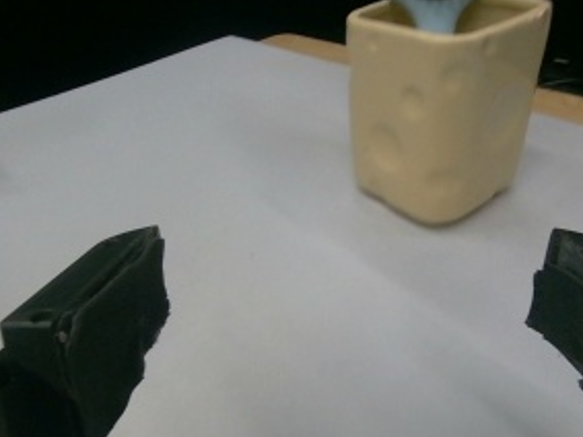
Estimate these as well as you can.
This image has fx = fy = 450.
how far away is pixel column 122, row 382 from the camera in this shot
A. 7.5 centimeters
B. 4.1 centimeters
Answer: A
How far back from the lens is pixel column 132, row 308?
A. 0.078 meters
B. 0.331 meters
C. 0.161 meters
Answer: A
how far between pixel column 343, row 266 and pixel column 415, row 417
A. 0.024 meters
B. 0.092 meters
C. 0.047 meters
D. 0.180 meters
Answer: B
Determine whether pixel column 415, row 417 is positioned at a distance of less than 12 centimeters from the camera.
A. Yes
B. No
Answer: B
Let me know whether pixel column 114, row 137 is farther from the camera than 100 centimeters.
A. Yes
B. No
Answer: B
